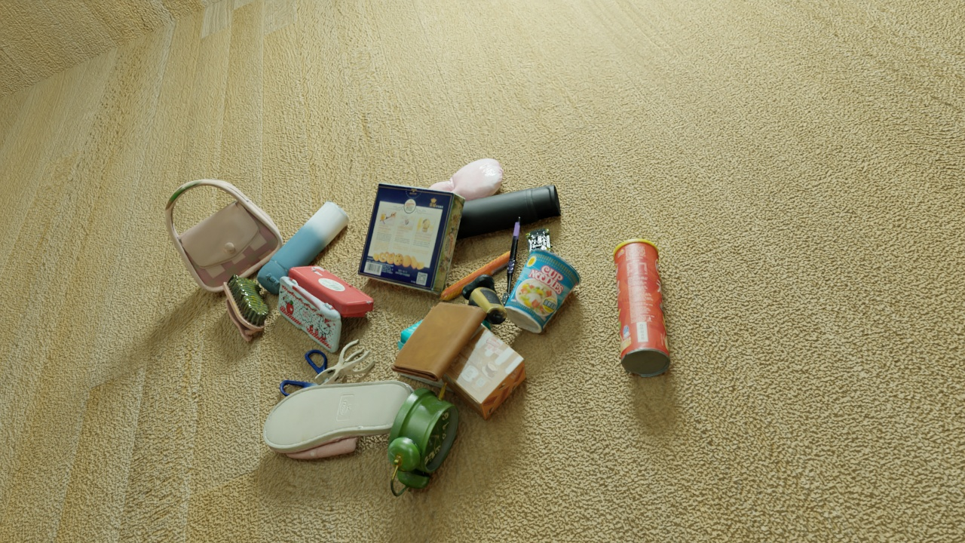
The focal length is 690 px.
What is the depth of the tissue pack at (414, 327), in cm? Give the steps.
Opposite edges: (397, 342), (488, 322)
Physical span parallel to the image plane ≈ 15.1 cm
Span in the image = √((488 − 397)² + (342 − 322)²) = 93 px
Depth = focal length × physical span / span in the image = 690 × 15.1 / 93 = 112.0 cm
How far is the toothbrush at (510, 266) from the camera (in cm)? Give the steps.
Opposite edges: (519, 218), (505, 302)
Physical span parallel to the image plane ≈ 14.8 cm
Span in the image = √((519 − 505)² + (302 − 218)²) = 85 px
Depth = focal length × physical span / span in the image = 690 × 14.8 / 85 = 120.1 cm
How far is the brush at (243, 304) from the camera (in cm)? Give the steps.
Opposite edges: (232, 275), (258, 334)
Physical span parallel to the image plane ≈ 12.5 cm
Span in the image = √((258 − 232)² + (334 − 275)²) = 64 px
Depth = focal length × physical span / span in the image = 690 × 12.5 / 64 = 134.8 cm
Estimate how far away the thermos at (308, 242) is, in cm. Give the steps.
Opposite edges: (341, 208), (263, 287)
Physical span parallel to the image plane ≈ 22.6 cm
Span in the image = √((341 − 263)² + (287 − 208)²) = 111 px
Depth = focal length × physical span / span in the image = 690 × 22.6 / 111 = 140.5 cm
